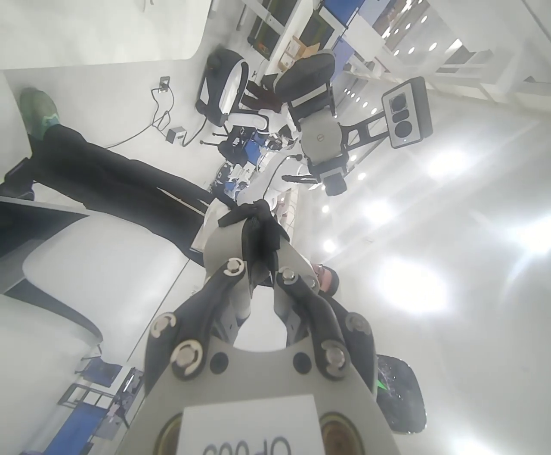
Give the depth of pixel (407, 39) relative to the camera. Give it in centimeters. It's roughly 483.3 cm from the lens.
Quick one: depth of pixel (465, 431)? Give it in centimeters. It's about 269.9 cm away.
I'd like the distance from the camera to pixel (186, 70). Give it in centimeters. Maybe 165.8 cm.
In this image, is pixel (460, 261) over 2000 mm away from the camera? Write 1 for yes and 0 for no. 1
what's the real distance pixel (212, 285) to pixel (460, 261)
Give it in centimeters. I get 469.3 cm.
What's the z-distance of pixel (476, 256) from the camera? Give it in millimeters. About 3167 mm from the camera.
